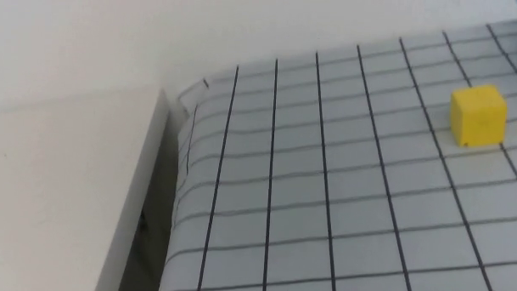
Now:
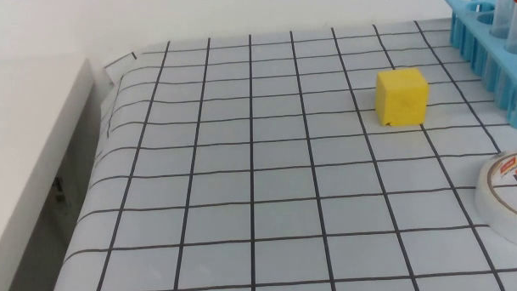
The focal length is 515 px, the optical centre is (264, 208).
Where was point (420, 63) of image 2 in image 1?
[495, 73]
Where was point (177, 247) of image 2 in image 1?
[262, 286]
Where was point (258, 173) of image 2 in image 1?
[334, 204]
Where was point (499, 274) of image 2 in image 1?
out of view
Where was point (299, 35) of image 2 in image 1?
[366, 49]
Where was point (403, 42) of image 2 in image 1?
[476, 50]
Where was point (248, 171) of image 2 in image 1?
[324, 203]
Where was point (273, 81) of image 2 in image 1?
[343, 102]
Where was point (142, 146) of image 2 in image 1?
[220, 181]
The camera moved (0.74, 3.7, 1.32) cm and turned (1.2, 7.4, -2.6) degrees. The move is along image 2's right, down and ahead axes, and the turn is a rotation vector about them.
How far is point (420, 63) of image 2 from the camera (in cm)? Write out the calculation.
Same point in image 1: (495, 73)
Lens distortion: small
Without the rotation = (495, 73) rotated by (-1.2, -7.4, 2.6) degrees = (423, 99)
Parallax in y = 99 − 63 = 36 px
Pixels from centre = 99 − 208 = -109 px
Depth = (focal length × move down − pixels from centre × move ahead) ÷ parallax = (515 × 3.7 − (-109) × 1.32) ÷ 36 = (1905.5 − (-143.88)) ÷ 36 = 2049.38 ÷ 36 = 56.9 cm
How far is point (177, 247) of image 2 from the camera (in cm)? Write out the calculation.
Same point in image 1: (262, 286)
Lens distortion: small
Without the rotation = (262, 286) rotated by (-1.2, -7.4, 2.6) degrees = (191, 296)
Parallax in y = 296 − 247 = 49 px
Pixels from centre = 296 − 208 = 88 px
Depth = (focal length × move down − pixels from centre × move ahead) ÷ parallax = (515 × 3.7 − 88 × 1.32) ÷ 49 = (1905.5 − 116.16) ÷ 49 = 1789.34 ÷ 49 = 36.5 cm
